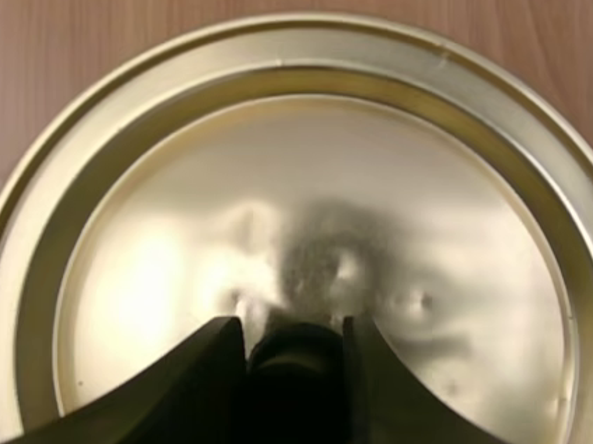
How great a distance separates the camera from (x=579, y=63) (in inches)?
7.54

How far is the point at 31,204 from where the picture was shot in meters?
0.149

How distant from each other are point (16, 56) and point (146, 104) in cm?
13.4

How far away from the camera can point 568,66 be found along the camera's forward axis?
193mm

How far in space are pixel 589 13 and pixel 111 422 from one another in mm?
205

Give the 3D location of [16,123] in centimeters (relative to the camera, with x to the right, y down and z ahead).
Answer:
(-12.0, -4.3, 24.4)

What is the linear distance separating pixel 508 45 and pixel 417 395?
6.39 inches

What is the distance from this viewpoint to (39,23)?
24.1 centimetres

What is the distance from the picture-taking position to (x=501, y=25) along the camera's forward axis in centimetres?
19.8

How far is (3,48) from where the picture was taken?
0.245m

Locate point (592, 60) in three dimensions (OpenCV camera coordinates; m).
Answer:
(0.111, -0.061, 0.191)

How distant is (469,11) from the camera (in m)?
0.200

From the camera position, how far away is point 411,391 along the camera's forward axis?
0.082 meters

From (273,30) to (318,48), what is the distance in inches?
0.49

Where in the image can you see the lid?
[357, 215]
